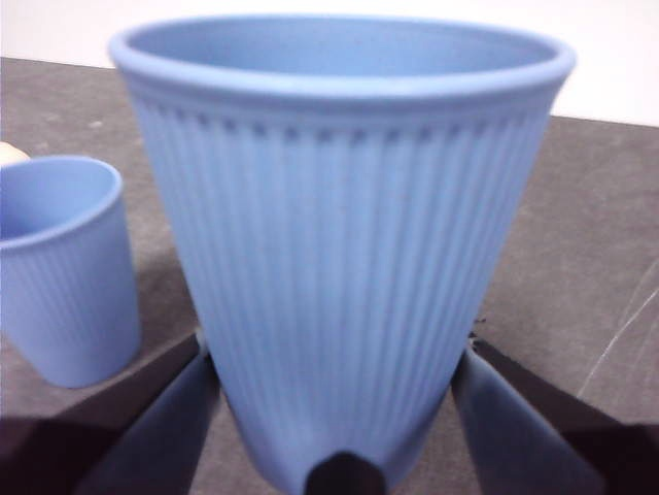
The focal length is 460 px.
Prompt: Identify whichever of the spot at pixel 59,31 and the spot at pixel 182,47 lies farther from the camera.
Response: The spot at pixel 59,31 is farther.

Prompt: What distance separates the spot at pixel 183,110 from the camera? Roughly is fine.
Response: I'd estimate 2 inches.

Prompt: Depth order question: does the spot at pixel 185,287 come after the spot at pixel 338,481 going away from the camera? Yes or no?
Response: Yes.

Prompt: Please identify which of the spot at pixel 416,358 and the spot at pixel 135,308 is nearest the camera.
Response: The spot at pixel 416,358, it seems.

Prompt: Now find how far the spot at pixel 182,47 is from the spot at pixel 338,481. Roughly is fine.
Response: Looks like 4 inches.

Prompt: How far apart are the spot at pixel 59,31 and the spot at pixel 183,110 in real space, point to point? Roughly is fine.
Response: Estimated: 33 inches.

